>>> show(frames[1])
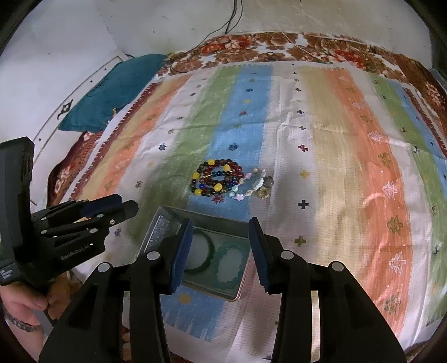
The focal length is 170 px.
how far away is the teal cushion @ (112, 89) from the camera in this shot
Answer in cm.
The estimated depth of the teal cushion @ (112, 89) from the camera is 61.8 centimeters.
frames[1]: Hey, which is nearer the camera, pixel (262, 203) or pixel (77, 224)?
Of pixel (77, 224) and pixel (262, 203), the one nearer the lens is pixel (77, 224).
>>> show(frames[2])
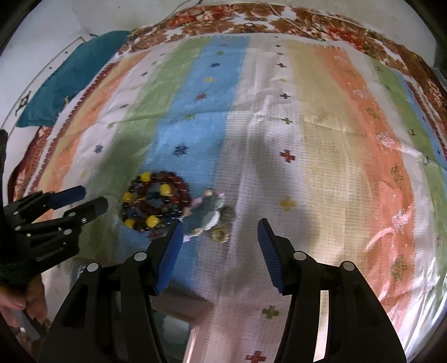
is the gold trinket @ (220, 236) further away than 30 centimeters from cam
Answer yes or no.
No.
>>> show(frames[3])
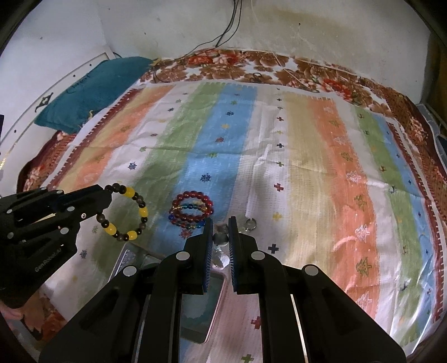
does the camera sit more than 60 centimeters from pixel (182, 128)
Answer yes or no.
No.
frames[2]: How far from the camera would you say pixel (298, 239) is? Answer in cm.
Looking through the camera, pixel (298, 239) is about 15.3 centimeters away.
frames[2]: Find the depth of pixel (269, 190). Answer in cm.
The scene depth at pixel (269, 190) is 18.1 centimeters.
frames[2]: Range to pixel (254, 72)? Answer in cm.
Pixel (254, 72) is at a depth of 27.7 centimeters.
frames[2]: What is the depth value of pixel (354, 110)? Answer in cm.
Relative to the camera, pixel (354, 110) sits at a depth of 21.0 centimeters.
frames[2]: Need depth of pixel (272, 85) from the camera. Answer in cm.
Pixel (272, 85) lies at roughly 25.3 centimeters from the camera.
